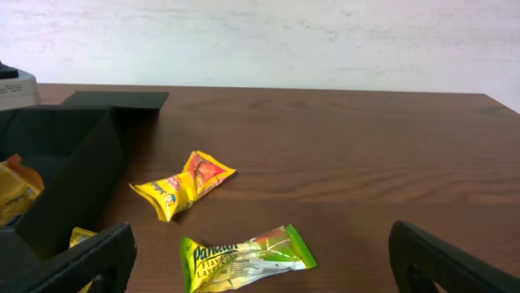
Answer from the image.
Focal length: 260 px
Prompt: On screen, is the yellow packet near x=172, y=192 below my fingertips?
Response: No

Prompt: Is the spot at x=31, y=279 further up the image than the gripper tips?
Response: No

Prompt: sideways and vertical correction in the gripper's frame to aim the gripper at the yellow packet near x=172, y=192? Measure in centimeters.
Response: Left 9.4 cm / down 9.6 cm

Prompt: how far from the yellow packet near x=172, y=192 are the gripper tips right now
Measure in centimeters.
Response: 21.6 cm

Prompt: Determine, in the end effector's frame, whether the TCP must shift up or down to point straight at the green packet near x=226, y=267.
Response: Down

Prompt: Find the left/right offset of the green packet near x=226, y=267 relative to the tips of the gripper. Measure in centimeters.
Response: Left 2.8 cm

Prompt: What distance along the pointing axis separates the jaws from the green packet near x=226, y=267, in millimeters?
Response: 94 mm

